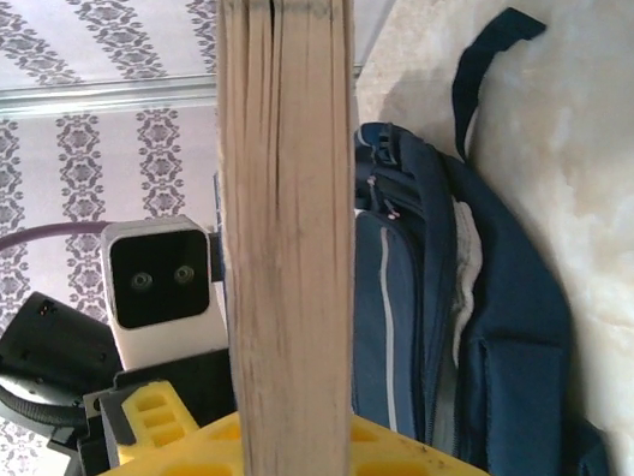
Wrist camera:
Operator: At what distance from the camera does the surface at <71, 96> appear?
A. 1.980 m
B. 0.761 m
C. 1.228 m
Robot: B
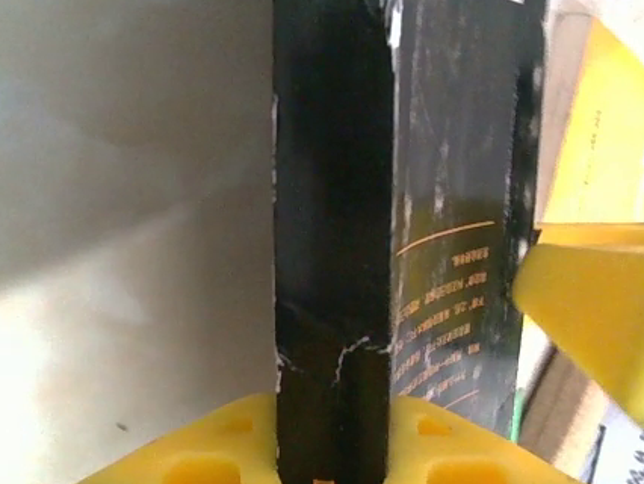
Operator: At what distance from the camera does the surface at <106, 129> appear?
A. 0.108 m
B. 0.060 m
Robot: A
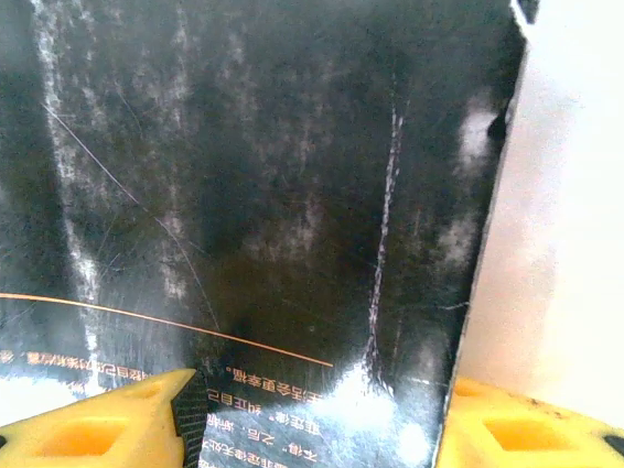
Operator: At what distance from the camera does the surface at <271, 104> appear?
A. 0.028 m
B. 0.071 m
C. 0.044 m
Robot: B
